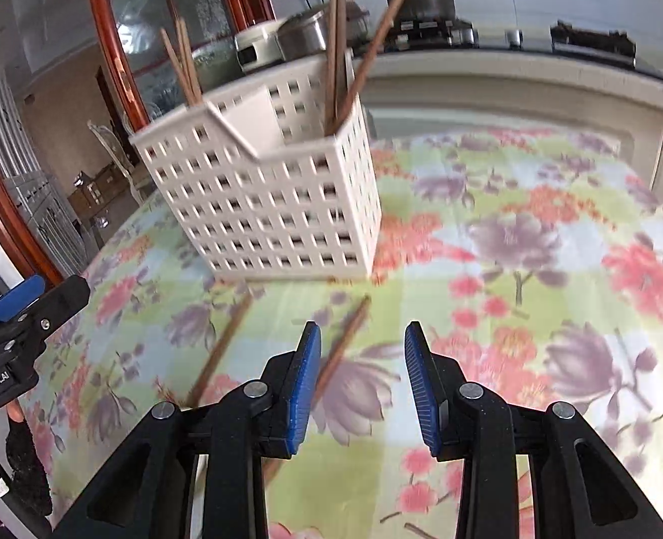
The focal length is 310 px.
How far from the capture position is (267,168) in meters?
0.17

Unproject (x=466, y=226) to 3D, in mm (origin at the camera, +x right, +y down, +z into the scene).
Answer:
(111, -35, 237)

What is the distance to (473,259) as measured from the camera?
0.689ft

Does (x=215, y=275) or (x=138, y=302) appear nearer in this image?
(x=215, y=275)

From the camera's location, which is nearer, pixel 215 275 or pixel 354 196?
pixel 354 196

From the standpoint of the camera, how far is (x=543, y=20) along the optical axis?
56.5 centimetres

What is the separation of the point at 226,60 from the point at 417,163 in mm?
1508

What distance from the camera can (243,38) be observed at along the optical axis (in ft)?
3.20

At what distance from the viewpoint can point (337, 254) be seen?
210 mm

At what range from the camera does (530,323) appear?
0.16m

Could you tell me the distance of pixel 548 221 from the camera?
21.3 cm

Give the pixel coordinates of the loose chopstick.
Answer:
[345, 342]

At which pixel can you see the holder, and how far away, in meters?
[268, 194], 0.185 meters

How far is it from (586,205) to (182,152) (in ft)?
1.10

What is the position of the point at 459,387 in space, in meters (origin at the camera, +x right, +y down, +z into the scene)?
(0.036, 0.034, 0.079)

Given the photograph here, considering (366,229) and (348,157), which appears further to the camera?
(366,229)

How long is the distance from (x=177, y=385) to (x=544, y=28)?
1.22 m

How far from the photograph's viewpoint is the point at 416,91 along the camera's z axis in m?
0.55

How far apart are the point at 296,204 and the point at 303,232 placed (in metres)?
0.02
